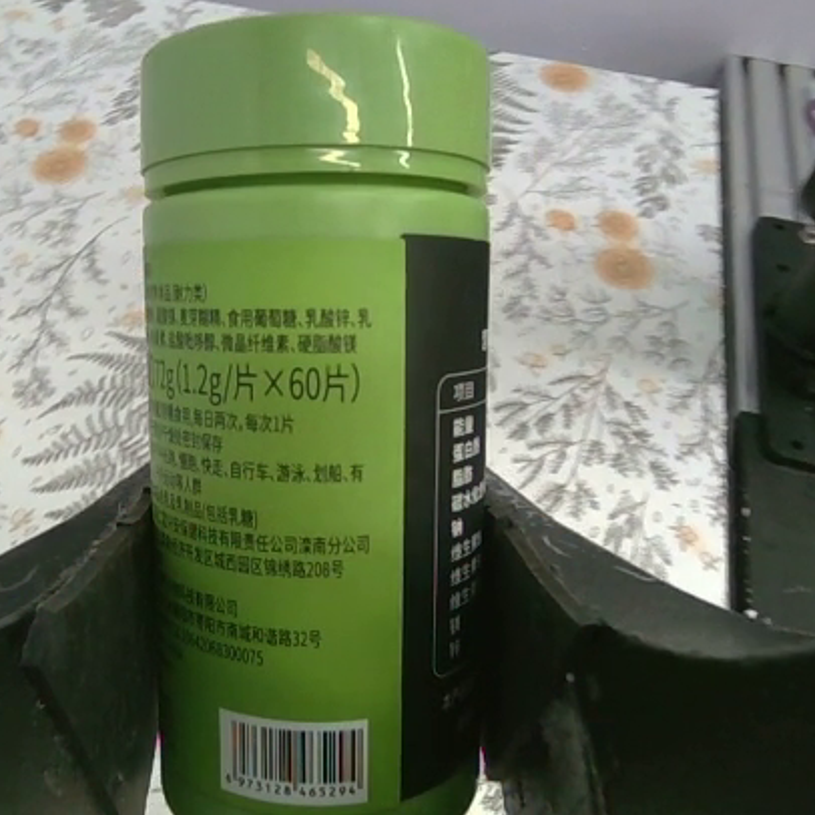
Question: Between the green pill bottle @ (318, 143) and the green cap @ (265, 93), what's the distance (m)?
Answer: 0.008

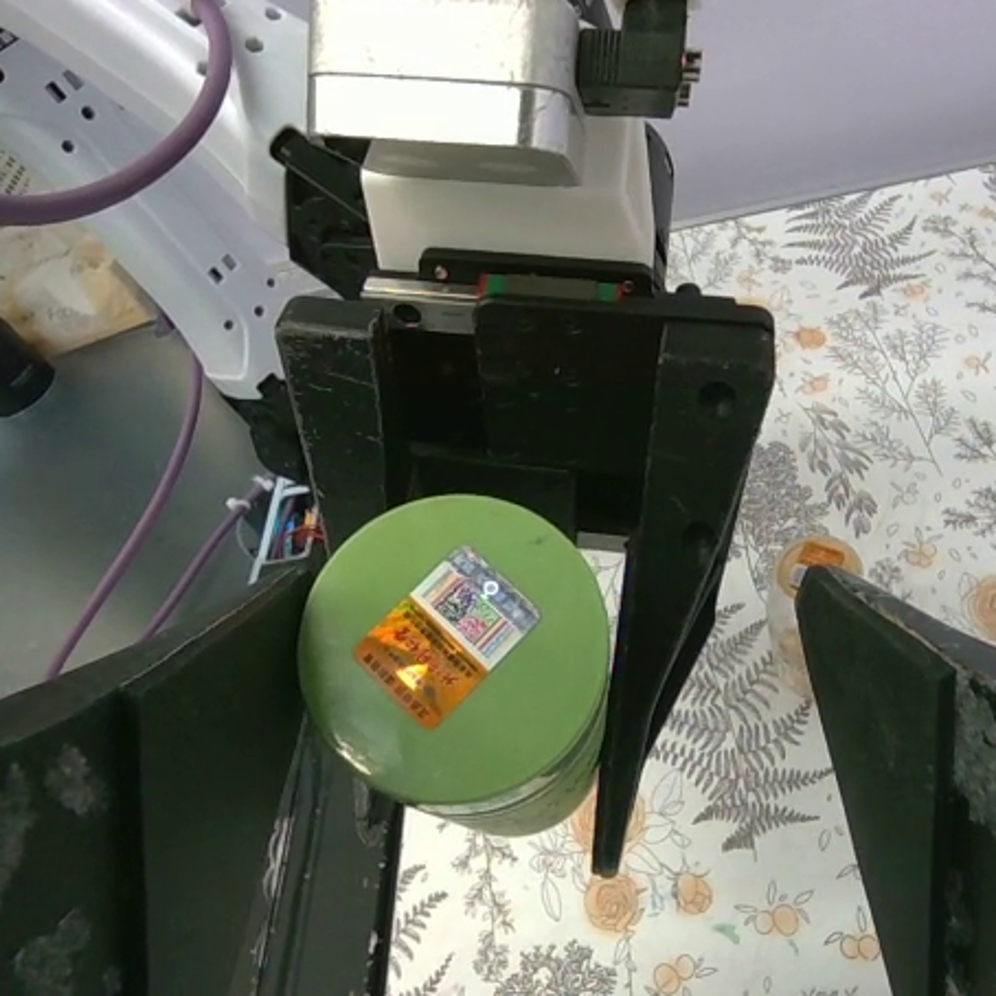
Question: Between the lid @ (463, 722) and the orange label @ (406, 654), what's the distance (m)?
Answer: 0.014

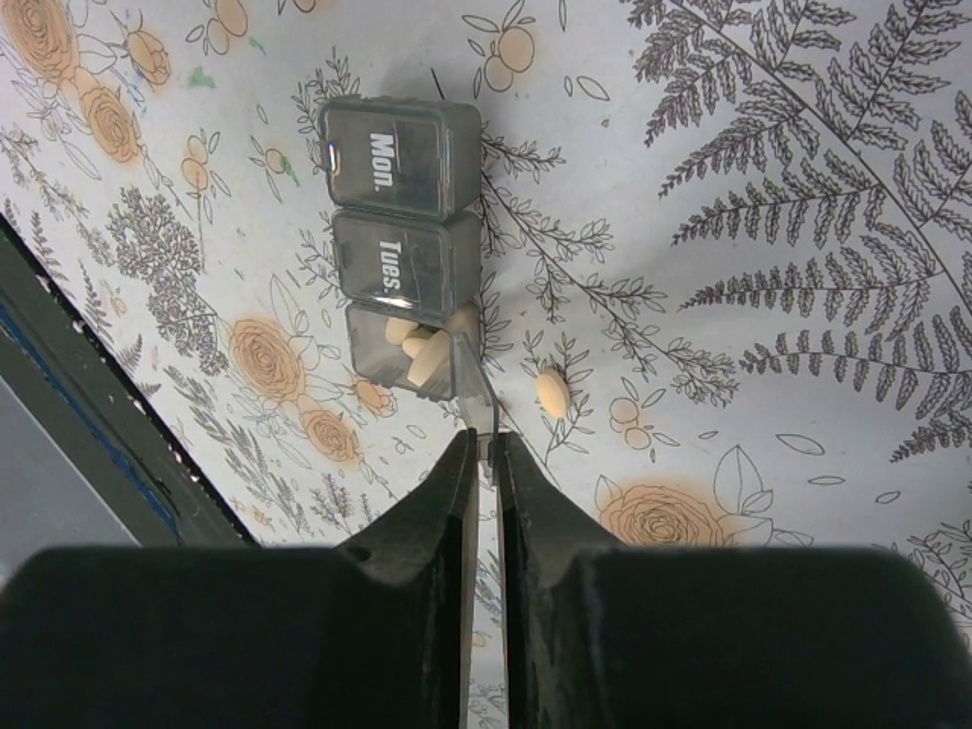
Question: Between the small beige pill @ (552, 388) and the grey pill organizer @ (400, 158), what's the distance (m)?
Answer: 0.081

